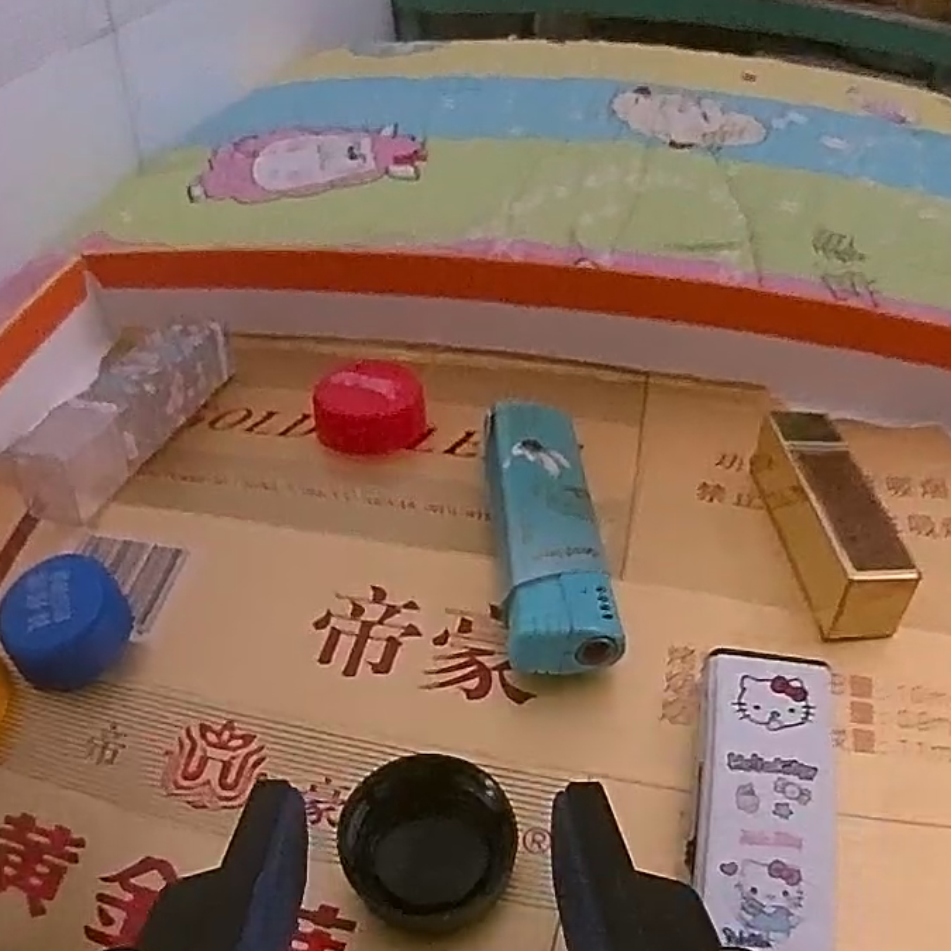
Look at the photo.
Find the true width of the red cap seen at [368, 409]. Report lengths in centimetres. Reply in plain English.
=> Side to side, the width of the red cap seen at [368, 409] is about 3.0 centimetres.
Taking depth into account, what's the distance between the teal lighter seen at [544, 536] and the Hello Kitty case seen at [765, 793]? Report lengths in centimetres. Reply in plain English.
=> The estimated distance from the Hello Kitty case seen at [765, 793] to the teal lighter seen at [544, 536] is 7.0 centimetres.
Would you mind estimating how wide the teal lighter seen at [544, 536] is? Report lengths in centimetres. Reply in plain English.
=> Edge to edge, the teal lighter seen at [544, 536] spans 2.2 centimetres.
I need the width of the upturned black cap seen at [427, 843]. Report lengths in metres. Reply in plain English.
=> The width across the upturned black cap seen at [427, 843] works out to 0.030 metres.
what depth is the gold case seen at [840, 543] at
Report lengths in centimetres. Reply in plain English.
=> The z-distance from the camera to the gold case seen at [840, 543] is 16.8 centimetres.
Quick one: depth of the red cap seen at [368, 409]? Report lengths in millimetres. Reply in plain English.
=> From the lens, the red cap seen at [368, 409] is about 221 millimetres away.
